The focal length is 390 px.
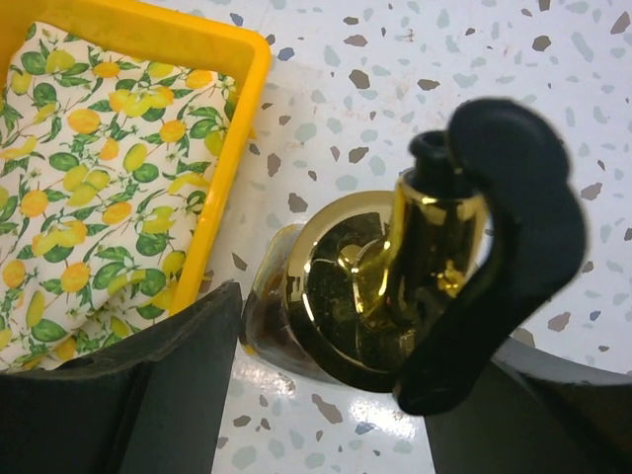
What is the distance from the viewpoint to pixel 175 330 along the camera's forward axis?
9.6 centimetres

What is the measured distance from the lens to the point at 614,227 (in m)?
0.34

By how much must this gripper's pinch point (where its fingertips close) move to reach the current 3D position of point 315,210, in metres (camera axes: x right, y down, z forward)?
(-0.006, -0.045, 0.184)

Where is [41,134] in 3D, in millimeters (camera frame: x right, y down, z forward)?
(-229, -88, 312)

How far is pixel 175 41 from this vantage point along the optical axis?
0.31 meters

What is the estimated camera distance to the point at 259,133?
1.120ft

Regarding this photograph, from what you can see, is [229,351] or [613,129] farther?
[613,129]

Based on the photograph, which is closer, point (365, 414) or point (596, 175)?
point (365, 414)

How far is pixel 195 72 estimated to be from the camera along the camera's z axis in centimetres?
32.7

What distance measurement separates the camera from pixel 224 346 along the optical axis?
0.413 feet

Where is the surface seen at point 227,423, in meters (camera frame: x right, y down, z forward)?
(-0.077, 0.145, 0.311)

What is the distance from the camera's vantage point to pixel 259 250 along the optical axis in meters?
0.33

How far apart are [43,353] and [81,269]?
0.07 metres

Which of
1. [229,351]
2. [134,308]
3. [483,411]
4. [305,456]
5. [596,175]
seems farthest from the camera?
[596,175]

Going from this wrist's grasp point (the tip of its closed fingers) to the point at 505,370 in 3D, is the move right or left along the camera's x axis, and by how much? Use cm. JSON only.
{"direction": "right", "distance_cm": 3.1}

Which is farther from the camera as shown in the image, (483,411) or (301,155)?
(301,155)

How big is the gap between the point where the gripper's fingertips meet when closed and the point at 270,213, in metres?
0.19

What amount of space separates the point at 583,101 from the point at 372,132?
0.20 meters

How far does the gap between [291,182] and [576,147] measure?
0.26 metres

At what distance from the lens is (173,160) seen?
29.8 cm

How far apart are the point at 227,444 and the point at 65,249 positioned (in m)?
0.19

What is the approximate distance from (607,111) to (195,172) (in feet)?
1.21

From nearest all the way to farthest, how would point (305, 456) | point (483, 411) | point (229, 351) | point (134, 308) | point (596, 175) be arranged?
point (483, 411) → point (229, 351) → point (134, 308) → point (305, 456) → point (596, 175)

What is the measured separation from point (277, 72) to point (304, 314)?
297mm

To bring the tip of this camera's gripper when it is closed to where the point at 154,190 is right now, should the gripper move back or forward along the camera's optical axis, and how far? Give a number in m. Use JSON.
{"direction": "forward", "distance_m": 0.140}

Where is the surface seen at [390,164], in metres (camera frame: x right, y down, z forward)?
(0.058, -0.069, 0.341)

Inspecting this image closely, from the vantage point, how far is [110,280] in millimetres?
256
